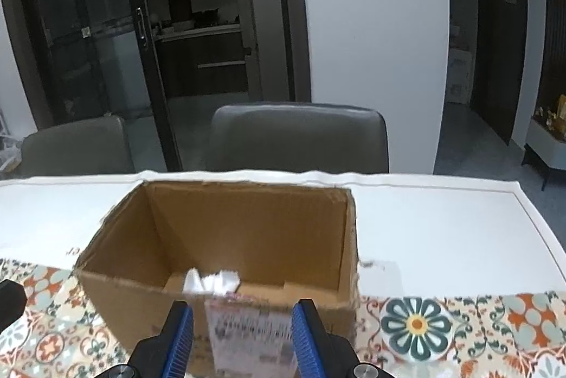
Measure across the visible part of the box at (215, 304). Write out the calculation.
Physical size ≈ 19.6 cm
Opposite edges: (211, 376), (223, 182)
Apparent size = sqrt((223 - 211)^2 + (376 - 182)^2) = 194 px
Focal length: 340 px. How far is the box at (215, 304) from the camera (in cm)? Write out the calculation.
Depth = focal length * physical size / apparent size = 340 * 19.6 / 194 = 34.4 cm
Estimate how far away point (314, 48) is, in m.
1.174
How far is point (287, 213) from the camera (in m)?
0.337
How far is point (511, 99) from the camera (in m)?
1.914
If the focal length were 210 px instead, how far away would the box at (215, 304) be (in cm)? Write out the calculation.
Depth = focal length * physical size / apparent size = 210 * 19.6 / 194 = 21.2 cm
